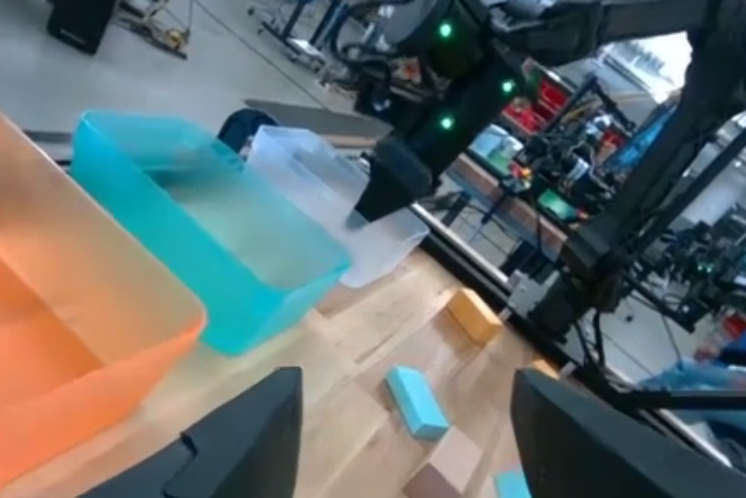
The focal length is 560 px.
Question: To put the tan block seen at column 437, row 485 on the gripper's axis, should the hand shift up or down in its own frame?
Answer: Down.

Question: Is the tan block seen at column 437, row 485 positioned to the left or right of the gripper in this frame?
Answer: Right.

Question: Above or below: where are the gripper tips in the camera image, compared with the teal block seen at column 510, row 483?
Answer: Above.

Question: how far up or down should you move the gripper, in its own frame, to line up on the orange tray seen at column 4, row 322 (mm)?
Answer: 52 millimetres down.

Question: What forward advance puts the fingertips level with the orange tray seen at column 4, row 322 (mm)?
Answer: 163 millimetres.

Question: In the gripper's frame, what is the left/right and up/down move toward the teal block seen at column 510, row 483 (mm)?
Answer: 100 millimetres right and 225 millimetres down.

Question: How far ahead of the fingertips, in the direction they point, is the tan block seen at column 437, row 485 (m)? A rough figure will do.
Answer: 0.19 metres.

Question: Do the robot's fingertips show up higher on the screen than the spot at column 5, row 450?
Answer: Yes.

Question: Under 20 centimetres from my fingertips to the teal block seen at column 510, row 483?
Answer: No.

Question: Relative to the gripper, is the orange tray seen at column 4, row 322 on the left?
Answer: Yes.

